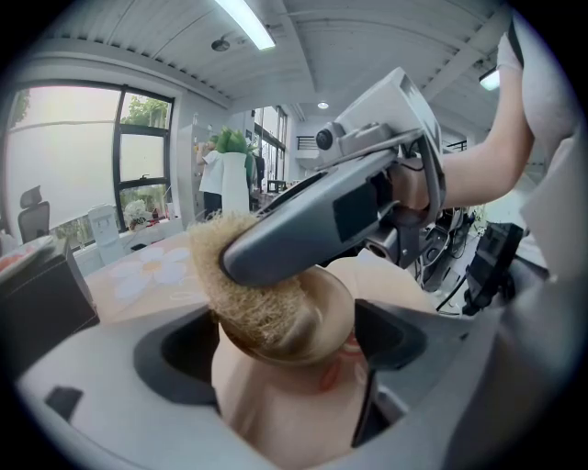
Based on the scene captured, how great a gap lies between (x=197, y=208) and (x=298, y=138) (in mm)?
5166

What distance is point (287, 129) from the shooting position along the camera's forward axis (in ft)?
16.141

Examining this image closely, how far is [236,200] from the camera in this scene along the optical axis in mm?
409

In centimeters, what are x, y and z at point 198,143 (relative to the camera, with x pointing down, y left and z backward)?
(-135.7, 137.4, -161.6)

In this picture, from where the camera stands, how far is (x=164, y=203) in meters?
1.877

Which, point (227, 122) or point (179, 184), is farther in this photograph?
point (227, 122)

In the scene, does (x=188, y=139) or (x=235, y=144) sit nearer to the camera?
(x=235, y=144)

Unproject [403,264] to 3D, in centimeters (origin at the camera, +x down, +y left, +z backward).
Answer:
(2.9, -10.6, -10.8)

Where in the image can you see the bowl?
(329, 325)

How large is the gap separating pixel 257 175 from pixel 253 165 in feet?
1.061

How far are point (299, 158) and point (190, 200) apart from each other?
4835 millimetres

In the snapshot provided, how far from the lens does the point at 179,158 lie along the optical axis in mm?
1644

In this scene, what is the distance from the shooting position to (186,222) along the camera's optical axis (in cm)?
195.1

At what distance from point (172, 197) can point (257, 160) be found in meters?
2.241

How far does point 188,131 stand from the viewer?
146.6 cm

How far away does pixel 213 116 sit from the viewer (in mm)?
2069

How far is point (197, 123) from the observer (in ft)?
4.905
